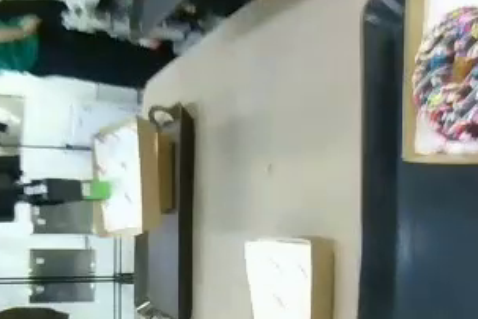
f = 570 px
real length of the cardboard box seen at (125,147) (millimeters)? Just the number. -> 146
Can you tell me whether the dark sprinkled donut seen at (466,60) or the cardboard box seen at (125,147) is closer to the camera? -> dark sprinkled donut
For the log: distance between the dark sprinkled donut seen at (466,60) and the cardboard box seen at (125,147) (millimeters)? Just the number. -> 470
